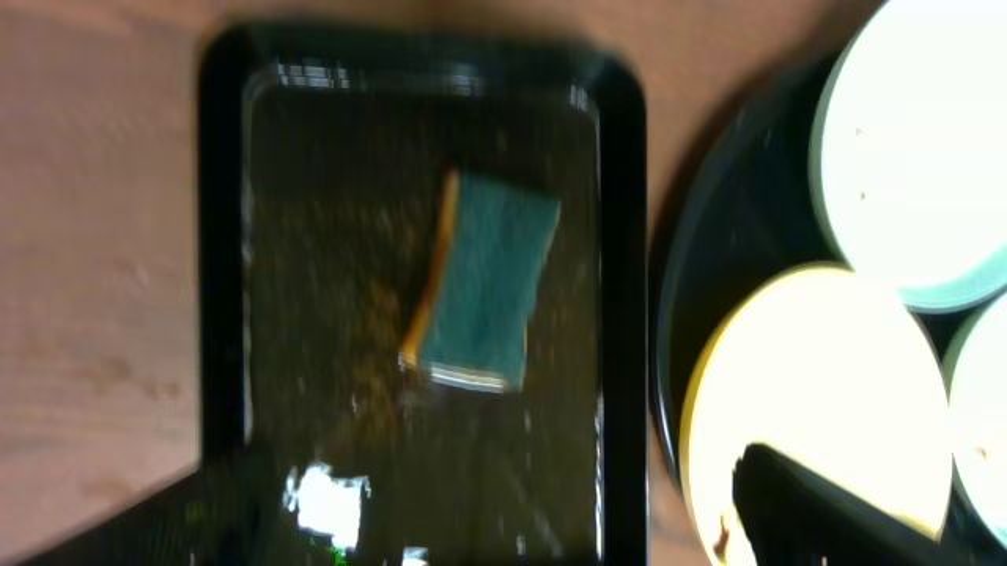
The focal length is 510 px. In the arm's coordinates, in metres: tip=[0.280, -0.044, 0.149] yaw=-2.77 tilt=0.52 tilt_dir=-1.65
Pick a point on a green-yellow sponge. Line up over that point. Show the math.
Green-yellow sponge: at (491, 283)
Spot straight below the gripper: (432, 362)
Offset right in the picture ≈ 0.026 m
Offset up in the picture ≈ 0.034 m
Picture right, in the arm's axes = (cos(yaw), sin(yaw)) = (cos(-2.77), sin(-2.77)) = (-0.932, -0.363)
Picture up, in the arm's axes = (-sin(yaw), cos(yaw)) = (0.363, -0.932)
Move = offset right × picture right + offset up × picture up = 0.026 × (-0.932, -0.363) + 0.034 × (0.363, -0.932) = (-0.012, -0.041) m
Goal = tip + move = (0.280, -0.044) + (-0.012, -0.041) = (0.268, -0.085) m
Length of the move = √((-0.012)² + (-0.041)²) = 0.043 m
Lined up before moving (within 0.02 m)? 0.043 ≥ 0.02, so no
